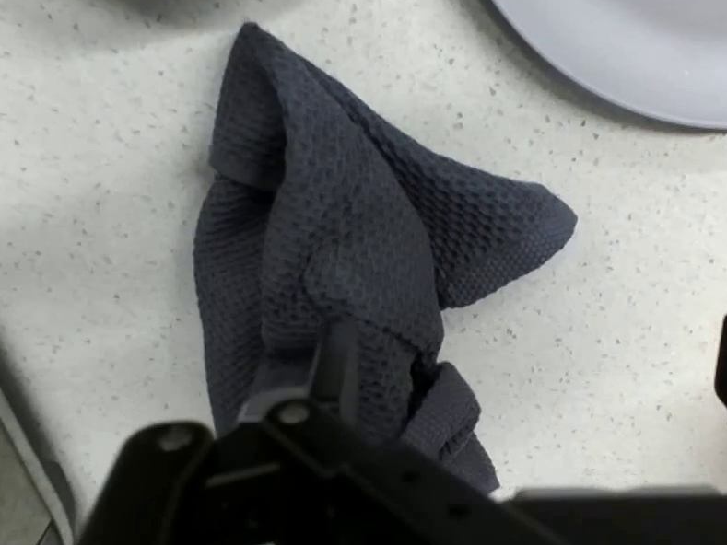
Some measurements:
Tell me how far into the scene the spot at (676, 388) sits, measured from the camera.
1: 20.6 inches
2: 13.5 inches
2: 13.5 inches
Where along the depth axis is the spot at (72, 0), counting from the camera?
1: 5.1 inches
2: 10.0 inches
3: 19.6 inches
2: 10.0 inches
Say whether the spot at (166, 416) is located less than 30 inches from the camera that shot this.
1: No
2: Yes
2: Yes
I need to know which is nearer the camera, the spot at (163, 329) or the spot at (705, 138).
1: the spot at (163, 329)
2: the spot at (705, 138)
2: the spot at (705, 138)
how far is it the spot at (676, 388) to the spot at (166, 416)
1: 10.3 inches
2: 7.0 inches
1: 10.3 inches
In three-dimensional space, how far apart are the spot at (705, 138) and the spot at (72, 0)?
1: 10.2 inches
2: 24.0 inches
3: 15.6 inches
1: 10.2 inches
